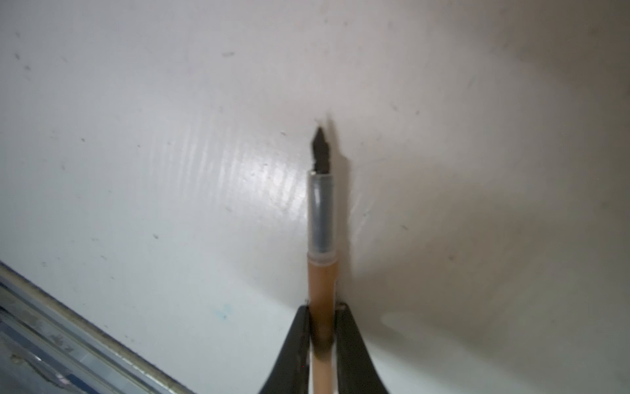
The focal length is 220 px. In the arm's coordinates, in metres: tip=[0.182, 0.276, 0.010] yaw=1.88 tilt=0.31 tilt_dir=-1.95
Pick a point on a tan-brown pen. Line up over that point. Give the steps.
Tan-brown pen: pixel (322, 253)
Spot straight below the gripper: (322, 309)
Error right in the picture ≈ 0.002 m
Error up in the picture ≈ 0.031 m
Picture right, in the arm's axes = (cos(yaw), sin(yaw)) = (cos(1.88), sin(1.88)) = (-0.304, 0.953)
Picture up, in the arm's axes = (-sin(yaw), cos(yaw)) = (-0.953, -0.304)
Move = error right · picture right + error up · picture up = 0.002 · (-0.304, 0.953) + 0.031 · (-0.953, -0.304) = (-0.030, -0.008) m
Goal = tip + move = (0.182, 0.276) + (-0.030, -0.008) = (0.152, 0.268) m
Distance to move = √((-0.030)² + (-0.008)²) = 0.031 m
Already lined up (within 0.02 m)? 0.031 ≥ 0.02, so no
